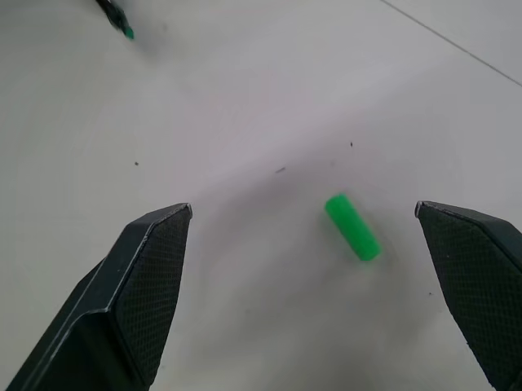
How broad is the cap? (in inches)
0.5 inches.
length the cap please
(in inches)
1.4 inches.
